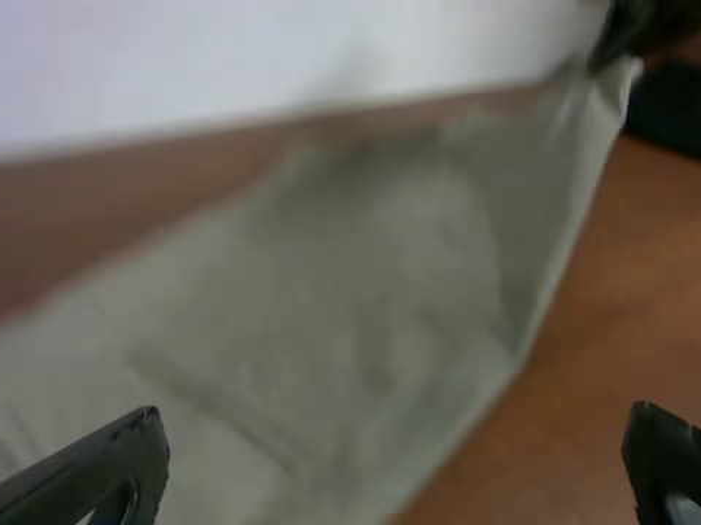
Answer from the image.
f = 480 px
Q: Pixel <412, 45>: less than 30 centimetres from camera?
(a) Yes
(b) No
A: (b) No
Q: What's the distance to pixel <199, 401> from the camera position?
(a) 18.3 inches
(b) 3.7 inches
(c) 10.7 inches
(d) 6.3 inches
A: (c) 10.7 inches
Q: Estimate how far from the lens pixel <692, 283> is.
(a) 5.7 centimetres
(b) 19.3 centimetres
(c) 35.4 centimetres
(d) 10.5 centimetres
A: (c) 35.4 centimetres
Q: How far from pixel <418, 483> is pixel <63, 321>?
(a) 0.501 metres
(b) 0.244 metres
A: (b) 0.244 metres
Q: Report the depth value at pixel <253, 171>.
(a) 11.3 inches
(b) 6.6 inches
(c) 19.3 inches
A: (c) 19.3 inches
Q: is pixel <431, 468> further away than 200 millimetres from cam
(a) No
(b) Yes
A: (b) Yes
